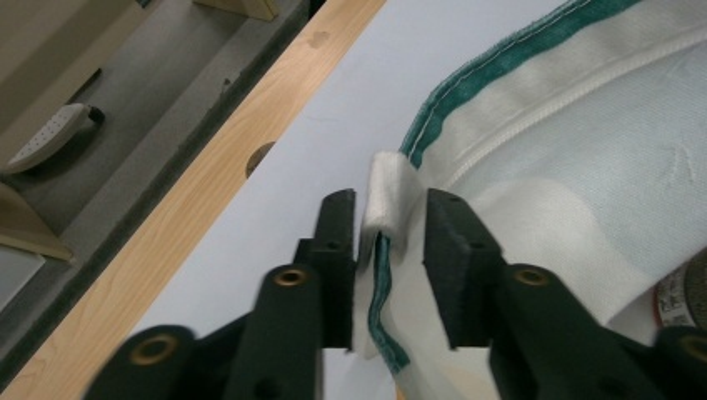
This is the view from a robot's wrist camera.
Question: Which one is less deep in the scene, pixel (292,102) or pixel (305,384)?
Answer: pixel (305,384)

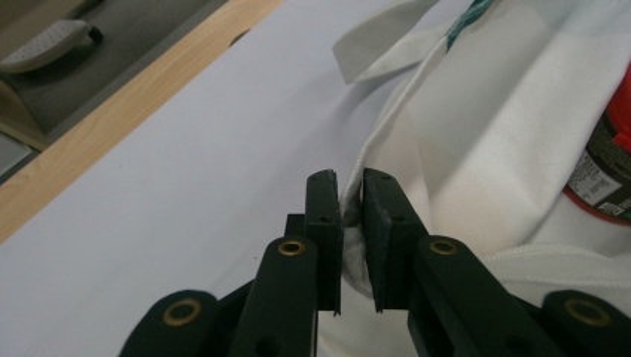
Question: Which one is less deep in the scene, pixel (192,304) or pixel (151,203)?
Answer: pixel (192,304)

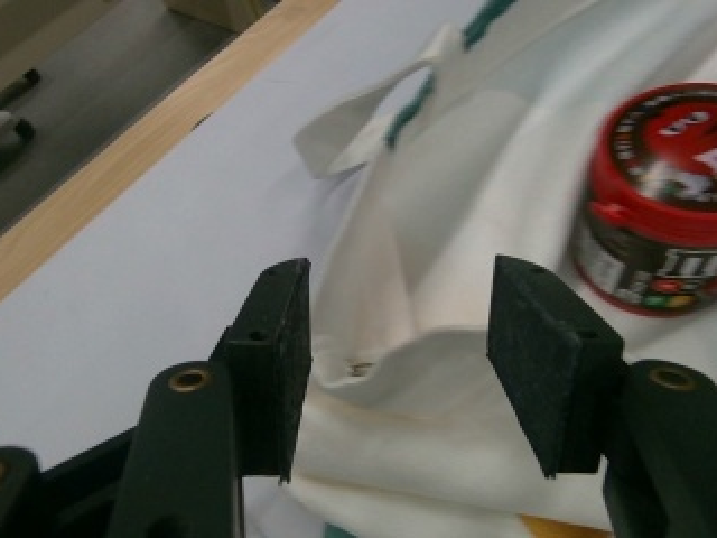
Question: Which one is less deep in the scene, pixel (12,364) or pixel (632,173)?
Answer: pixel (632,173)

